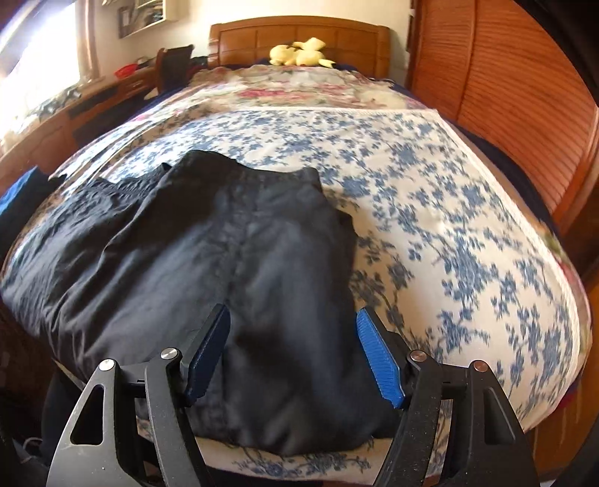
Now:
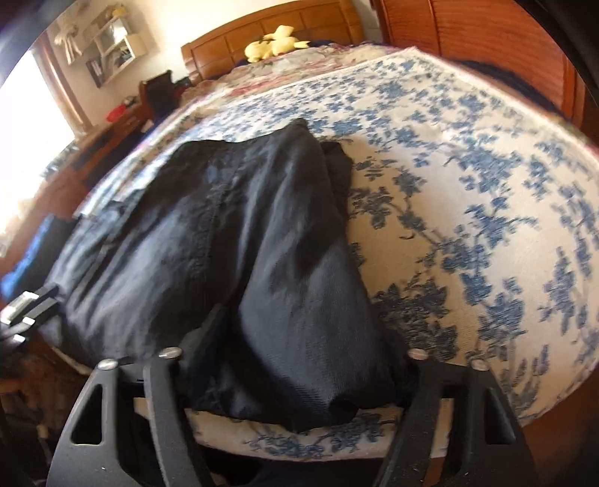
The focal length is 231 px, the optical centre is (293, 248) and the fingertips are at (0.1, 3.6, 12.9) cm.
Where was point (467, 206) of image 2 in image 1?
[440, 310]
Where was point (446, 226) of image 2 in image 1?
[419, 327]
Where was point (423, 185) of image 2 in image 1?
[410, 281]
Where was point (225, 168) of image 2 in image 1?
[238, 203]
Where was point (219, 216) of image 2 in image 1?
[234, 263]
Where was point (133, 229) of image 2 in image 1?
[139, 243]
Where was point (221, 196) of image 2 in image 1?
[237, 243]
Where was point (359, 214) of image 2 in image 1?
[354, 300]
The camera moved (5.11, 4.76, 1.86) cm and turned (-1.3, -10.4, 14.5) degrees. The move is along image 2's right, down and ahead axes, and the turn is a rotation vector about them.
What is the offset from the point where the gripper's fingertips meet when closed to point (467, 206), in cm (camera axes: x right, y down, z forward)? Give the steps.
Same point in image 1: (440, 310)
Lens distortion: too large to triangulate
Depth: about 13.9 cm
Right of the camera: about 13.4 cm
Down from the camera: about -3.2 cm
From the fingertips = (right, down, depth) - fingertips = (13.4, -3.2, 13.9) - (0.1, 3.6, 12.9) = (13.3, -6.8, 1.0) cm
Would closing now pinch that exact spot? no
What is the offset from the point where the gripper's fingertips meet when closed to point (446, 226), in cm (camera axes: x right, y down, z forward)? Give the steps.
Same point in image 1: (419, 327)
Lens distortion: too large to triangulate
Depth: about 13.6 cm
Right of the camera: about 10.7 cm
Down from the camera: about -1.5 cm
From the fingertips = (right, down, depth) - fingertips = (10.7, -1.5, 13.6) - (0.1, 3.6, 12.9) = (10.6, -5.1, 0.7) cm
Would closing now pinch that exact spot? no
